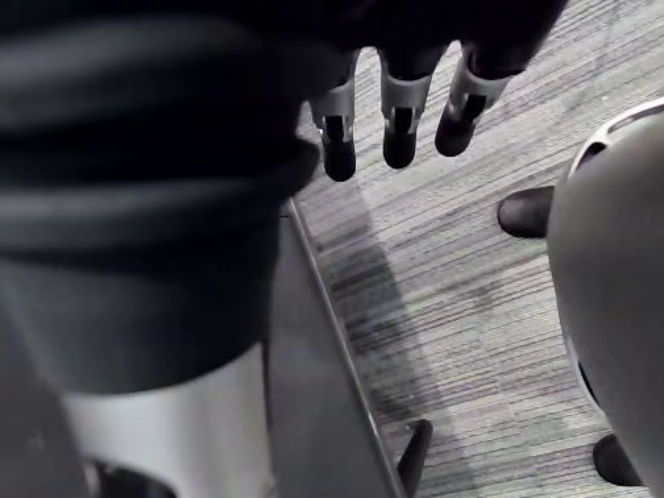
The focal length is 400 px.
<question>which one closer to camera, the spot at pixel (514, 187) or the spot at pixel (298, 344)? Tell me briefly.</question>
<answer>The spot at pixel (298, 344) sits closer.</answer>
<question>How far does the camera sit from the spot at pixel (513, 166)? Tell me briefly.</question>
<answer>The camera is 562 millimeters from the spot at pixel (513, 166).</answer>
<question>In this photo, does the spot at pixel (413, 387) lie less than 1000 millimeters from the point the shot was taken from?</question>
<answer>Yes.</answer>
